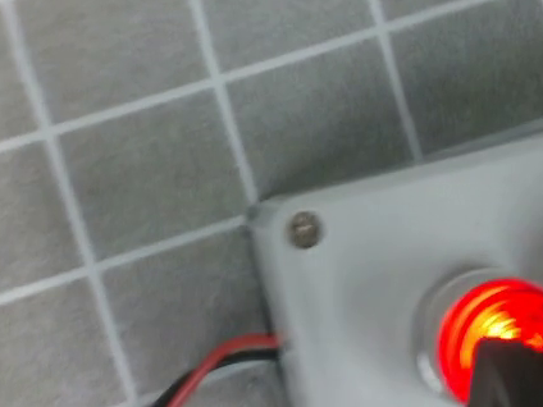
measured depth of the point at (400, 129) (centimetres) = 23
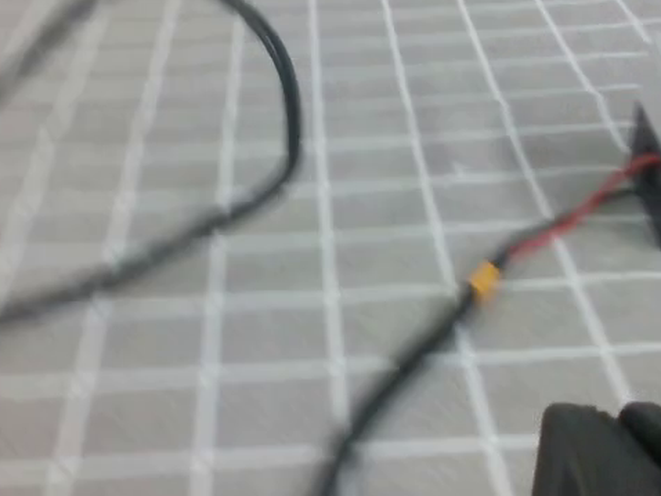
measured depth of the point at (86, 357) (centimetres) = 33
